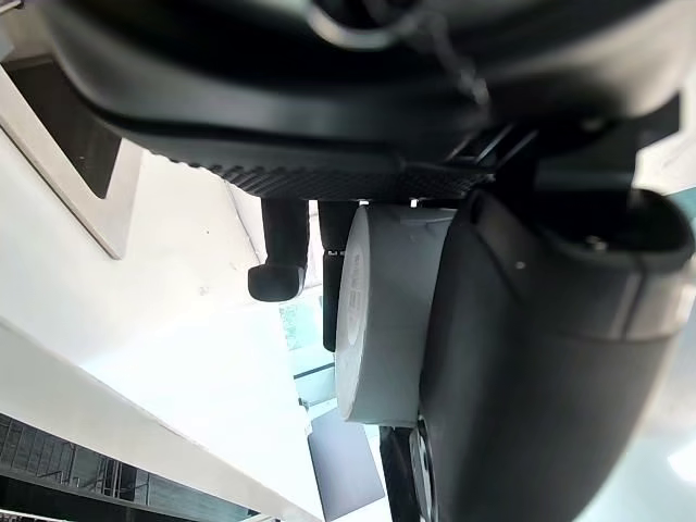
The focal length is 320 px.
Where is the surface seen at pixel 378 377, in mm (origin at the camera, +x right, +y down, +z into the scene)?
(4, 24, 78)

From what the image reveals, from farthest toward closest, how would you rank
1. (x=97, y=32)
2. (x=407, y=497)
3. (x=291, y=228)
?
(x=291, y=228) → (x=407, y=497) → (x=97, y=32)

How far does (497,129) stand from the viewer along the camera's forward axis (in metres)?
0.050

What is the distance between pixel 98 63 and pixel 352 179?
0.149 feet

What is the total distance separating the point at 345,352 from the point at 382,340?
0.024 metres

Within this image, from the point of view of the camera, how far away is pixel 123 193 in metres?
0.211

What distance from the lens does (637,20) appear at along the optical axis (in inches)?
1.45

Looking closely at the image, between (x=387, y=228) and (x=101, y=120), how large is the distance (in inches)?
2.30

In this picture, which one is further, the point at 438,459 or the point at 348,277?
the point at 348,277

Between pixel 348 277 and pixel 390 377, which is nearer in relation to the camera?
pixel 390 377

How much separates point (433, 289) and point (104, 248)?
7.40 inches

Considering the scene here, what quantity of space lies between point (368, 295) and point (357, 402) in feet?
0.086

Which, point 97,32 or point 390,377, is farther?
point 390,377

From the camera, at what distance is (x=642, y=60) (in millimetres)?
41

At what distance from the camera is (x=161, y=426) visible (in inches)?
7.37

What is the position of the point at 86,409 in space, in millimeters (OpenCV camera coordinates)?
(-120, 57, 140)

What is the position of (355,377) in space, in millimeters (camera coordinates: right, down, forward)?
(-2, 25, 80)

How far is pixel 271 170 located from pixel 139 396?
170mm

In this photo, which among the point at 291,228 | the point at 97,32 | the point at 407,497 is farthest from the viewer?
the point at 291,228

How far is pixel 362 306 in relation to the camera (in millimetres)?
81

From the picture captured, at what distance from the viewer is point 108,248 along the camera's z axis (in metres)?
0.178

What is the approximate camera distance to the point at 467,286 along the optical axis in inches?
2.27

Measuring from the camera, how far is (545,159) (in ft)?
0.156
